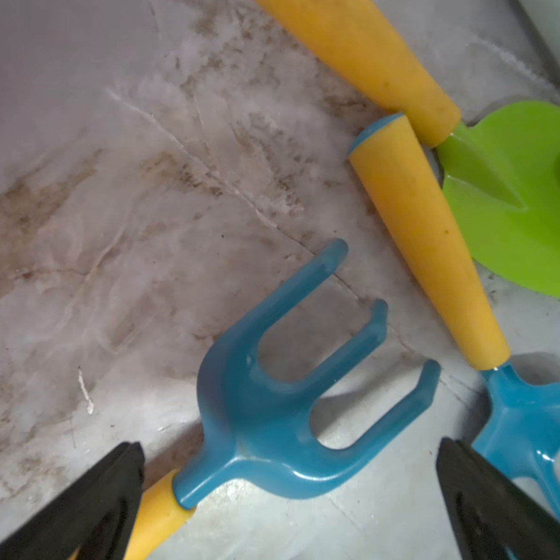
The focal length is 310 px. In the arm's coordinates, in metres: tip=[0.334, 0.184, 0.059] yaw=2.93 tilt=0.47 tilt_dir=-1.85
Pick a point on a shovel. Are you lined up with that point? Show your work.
Shovel: at (538, 234)
Spot straight below the gripper: (293, 424)
Error right in the image ~ 0.108 m
Error up in the image ~ 0.070 m
Image right, in the arm's axes = (cos(yaw), sin(yaw)) = (cos(2.93), sin(2.93)) = (-0.978, 0.210)
Image up, in the arm's axes = (-sin(yaw), cos(yaw)) = (-0.210, -0.978)
Move = error right * image right + error up * image up = 0.108 * (-0.978, 0.210) + 0.070 * (-0.210, -0.978) = (-0.120, -0.046) m
New position = tip + move = (0.334, 0.184) + (-0.120, -0.046) = (0.214, 0.138) m
Distance to move = sqrt((-0.120)**2 + (-0.046)**2) = 0.129 m
Lined up (within 0.02 m)? 0.129 >= 0.02, so no
